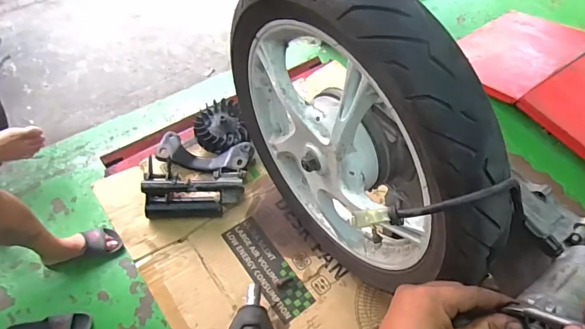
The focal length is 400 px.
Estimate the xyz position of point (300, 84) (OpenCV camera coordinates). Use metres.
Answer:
(0.020, -0.196, 0.996)

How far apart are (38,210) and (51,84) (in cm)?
100.4

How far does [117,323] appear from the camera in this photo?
1337mm

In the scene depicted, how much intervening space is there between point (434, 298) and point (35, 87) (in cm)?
245.4

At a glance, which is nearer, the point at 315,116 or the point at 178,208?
the point at 315,116

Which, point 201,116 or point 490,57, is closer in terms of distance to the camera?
point 201,116

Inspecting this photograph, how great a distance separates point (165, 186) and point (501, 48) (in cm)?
203.0

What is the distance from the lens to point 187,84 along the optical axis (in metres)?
2.04

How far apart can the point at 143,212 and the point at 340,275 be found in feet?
1.26

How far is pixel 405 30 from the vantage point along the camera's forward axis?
0.35 meters

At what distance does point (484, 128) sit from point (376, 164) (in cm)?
18.9

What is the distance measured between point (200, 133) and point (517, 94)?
153.9 cm

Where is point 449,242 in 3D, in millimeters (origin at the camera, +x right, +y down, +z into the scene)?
(160, 80, 412)

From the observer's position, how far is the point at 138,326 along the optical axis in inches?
52.71

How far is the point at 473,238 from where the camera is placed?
39.9 centimetres

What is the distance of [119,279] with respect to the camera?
1383mm

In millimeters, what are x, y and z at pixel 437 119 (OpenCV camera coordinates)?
(125, -39, 351)

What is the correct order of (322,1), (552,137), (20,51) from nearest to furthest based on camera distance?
(322,1), (552,137), (20,51)

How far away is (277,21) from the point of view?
50.7 centimetres

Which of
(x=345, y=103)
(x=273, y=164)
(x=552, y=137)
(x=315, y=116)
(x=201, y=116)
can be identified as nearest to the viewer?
(x=345, y=103)

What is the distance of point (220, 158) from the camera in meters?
0.84

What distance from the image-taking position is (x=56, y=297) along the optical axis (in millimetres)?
1409

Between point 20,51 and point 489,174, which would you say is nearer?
point 489,174
